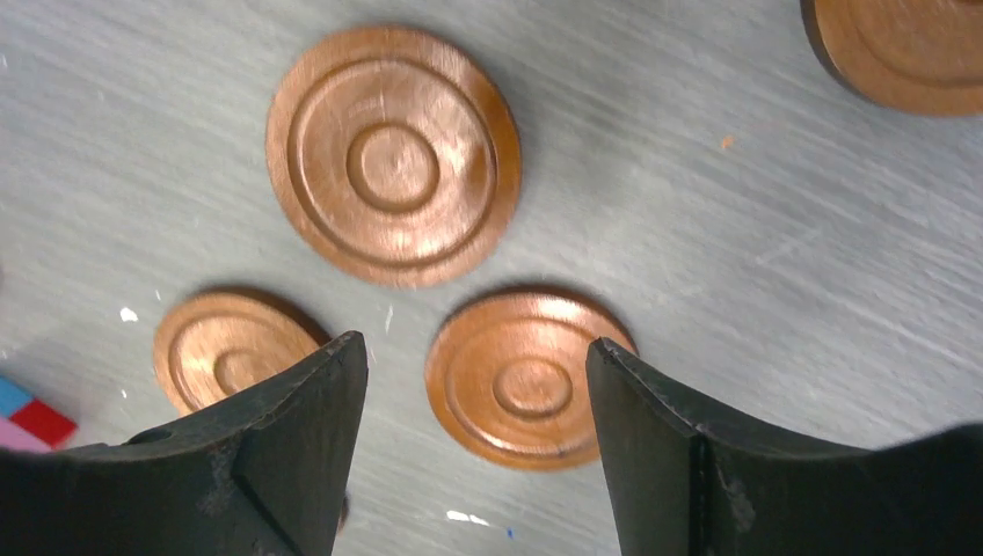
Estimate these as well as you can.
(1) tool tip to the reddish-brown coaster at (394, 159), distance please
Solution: 101 millimetres
